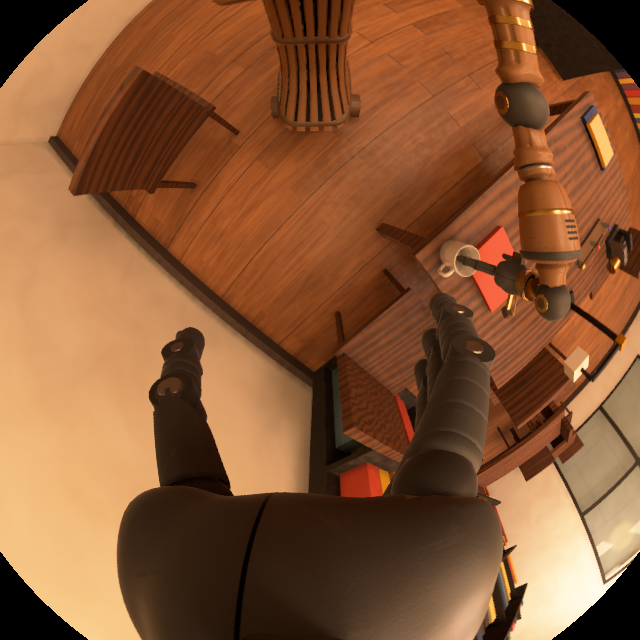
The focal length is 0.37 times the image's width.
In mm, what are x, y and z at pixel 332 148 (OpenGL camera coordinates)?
(69, 947, -1077)

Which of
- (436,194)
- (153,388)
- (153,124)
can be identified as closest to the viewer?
(153,388)

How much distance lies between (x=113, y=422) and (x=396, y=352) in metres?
1.287

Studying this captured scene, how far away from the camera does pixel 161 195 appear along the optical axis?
1.155 m

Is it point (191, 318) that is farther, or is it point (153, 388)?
point (191, 318)

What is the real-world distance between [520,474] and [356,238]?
13.764 feet

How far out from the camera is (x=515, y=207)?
0.539 m

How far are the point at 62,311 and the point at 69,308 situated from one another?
4.2 centimetres

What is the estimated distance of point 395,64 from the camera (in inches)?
30.39

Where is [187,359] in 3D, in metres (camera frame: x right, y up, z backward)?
(-0.065, -0.019, -0.103)

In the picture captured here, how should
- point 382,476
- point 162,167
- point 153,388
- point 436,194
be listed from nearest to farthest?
point 153,388, point 162,167, point 382,476, point 436,194

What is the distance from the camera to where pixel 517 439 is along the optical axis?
2179 mm

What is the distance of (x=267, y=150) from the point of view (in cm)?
107.7

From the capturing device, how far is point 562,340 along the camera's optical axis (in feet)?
5.513

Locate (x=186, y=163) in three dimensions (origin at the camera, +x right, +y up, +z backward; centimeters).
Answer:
(-81.7, 95.8, -107.5)

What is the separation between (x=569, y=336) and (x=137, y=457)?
3.712 metres

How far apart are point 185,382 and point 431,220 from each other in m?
1.516

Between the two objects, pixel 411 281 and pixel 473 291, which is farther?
pixel 411 281

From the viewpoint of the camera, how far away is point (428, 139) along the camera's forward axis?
3.327ft

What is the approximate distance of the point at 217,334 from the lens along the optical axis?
1365mm

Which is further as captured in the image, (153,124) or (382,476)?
(382,476)

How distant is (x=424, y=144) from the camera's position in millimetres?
1032

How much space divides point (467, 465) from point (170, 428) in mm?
84
